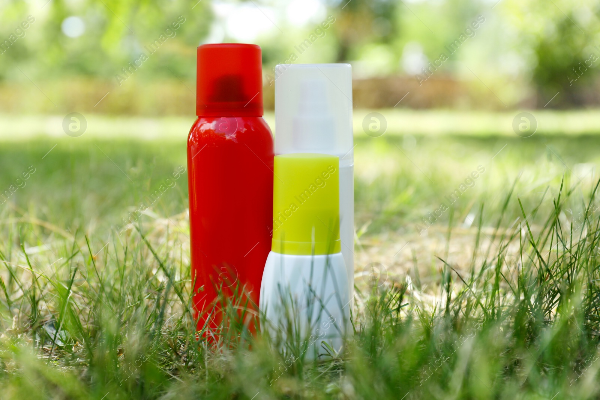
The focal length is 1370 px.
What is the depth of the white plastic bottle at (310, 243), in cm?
71.1
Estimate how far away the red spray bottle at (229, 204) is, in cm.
72.7
